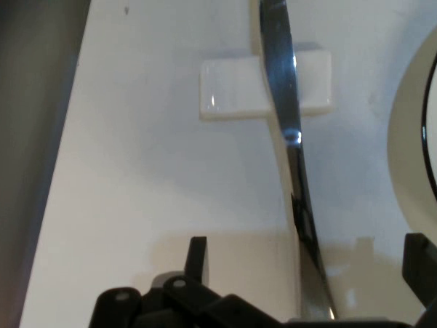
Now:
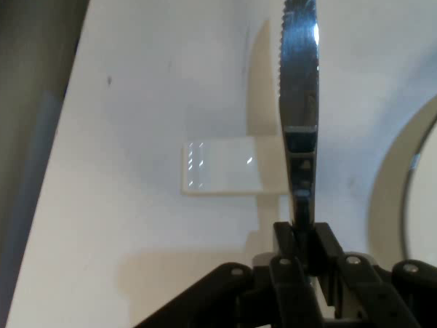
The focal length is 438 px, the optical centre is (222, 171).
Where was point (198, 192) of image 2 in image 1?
[216, 114]
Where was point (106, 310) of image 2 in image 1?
[131, 234]
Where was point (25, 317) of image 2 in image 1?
[55, 242]
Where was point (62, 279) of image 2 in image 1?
[89, 206]
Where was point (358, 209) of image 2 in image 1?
[379, 126]
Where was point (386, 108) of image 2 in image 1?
[408, 20]
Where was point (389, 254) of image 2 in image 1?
[410, 169]
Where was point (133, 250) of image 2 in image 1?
[154, 176]
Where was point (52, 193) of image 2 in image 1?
[76, 124]
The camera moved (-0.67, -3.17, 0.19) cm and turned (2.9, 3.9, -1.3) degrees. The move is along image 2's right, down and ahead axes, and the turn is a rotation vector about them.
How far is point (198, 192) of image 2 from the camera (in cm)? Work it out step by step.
In image 1: (216, 114)
Lens distortion: small
Corrected for the turn = (216, 114) rotated by (-2.9, -3.9, 1.3) degrees = (187, 136)
Shift in y = 136 − 192 = -56 px
Pixels from centre = 136 − 171 = -35 px
Depth = (focal length × move down − pixels from centre × move ahead) / shift = (438 × (-3.17) − (-35) × 0.19) / (-56) = (-1388.46 − (-6.65)) / (-56) = -1381.81 / (-56) = 24.7 cm
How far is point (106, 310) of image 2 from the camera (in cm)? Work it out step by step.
In image 1: (131, 234)
Lens distortion: small
Corrected for the turn = (131, 234) rotated by (-2.9, -3.9, 1.3) degrees = (97, 256)
Shift in y = 256 − 310 = -54 px
Pixels from centre = 256 − 171 = 85 px
Depth = (focal length × move down − pixels from centre × move ahead) / shift = (438 × (-3.17) − 85 × 0.19) / (-54) = (-1388.46 − 16.15) / (-54) = -1404.61 / (-54) = 26.0 cm
